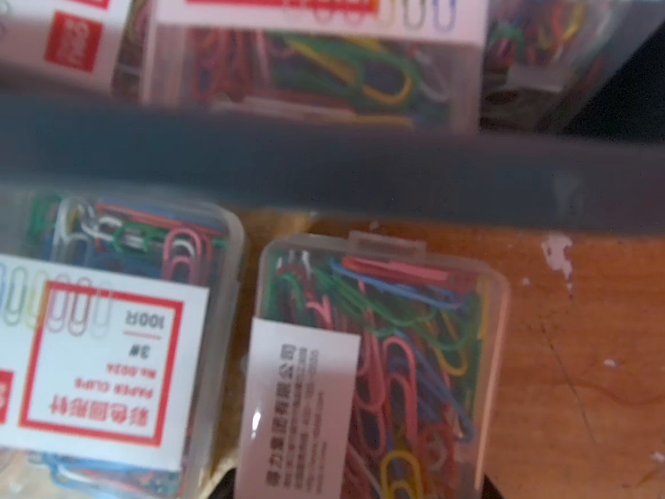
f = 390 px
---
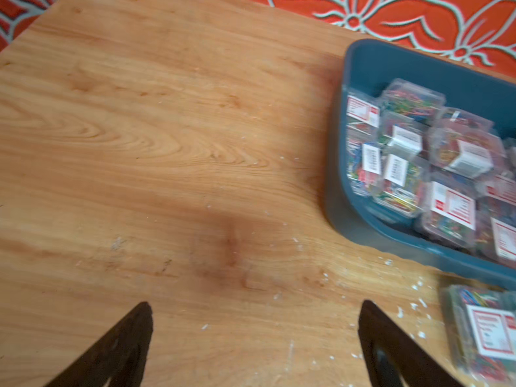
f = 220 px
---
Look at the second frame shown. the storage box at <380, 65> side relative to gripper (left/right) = Right
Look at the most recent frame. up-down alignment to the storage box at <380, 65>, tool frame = Up by 9 centimeters
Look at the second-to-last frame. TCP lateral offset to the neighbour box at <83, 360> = Left by 6 centimeters
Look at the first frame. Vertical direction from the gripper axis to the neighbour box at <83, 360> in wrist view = Up
